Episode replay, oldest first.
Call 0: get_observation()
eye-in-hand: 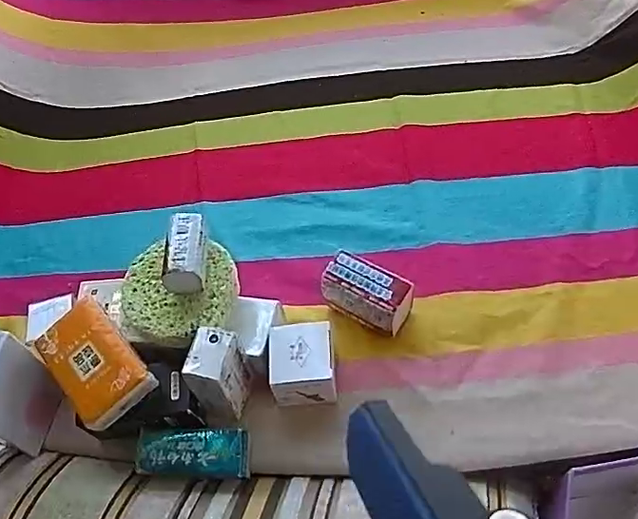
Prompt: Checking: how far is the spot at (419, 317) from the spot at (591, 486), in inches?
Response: 6.7 inches.

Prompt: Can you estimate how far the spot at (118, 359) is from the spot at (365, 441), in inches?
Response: 10.2 inches.

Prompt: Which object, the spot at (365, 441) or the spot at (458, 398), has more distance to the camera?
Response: The spot at (458, 398).

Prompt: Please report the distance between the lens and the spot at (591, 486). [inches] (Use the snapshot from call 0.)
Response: 12.9 inches.

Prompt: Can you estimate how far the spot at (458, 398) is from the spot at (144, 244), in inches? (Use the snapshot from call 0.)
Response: 11.0 inches.

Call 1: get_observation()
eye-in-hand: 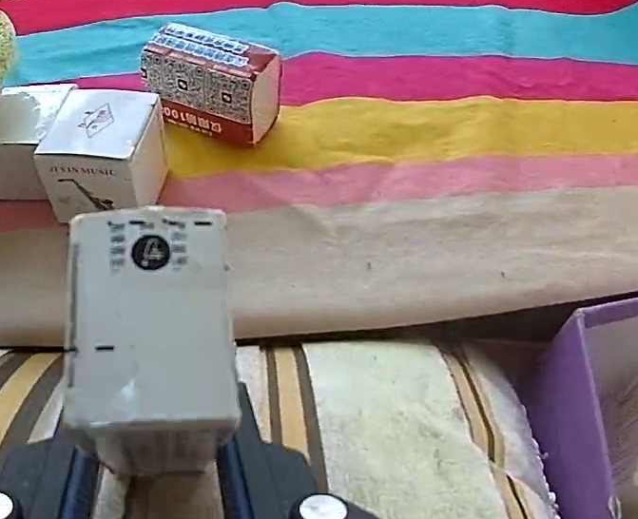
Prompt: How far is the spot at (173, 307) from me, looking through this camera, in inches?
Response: 3.1 inches.

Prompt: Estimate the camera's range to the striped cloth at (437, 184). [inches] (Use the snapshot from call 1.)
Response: 9.9 inches.

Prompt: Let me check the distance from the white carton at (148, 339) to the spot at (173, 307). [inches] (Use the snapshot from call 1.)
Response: 0.2 inches.

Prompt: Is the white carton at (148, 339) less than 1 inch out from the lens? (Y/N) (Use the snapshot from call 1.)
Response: N.

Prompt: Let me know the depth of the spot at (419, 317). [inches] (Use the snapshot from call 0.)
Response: 15.9 inches.

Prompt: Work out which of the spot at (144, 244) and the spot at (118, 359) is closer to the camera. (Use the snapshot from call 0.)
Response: The spot at (118, 359).

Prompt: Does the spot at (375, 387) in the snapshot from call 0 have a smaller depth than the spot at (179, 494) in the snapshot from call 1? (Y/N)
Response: N.

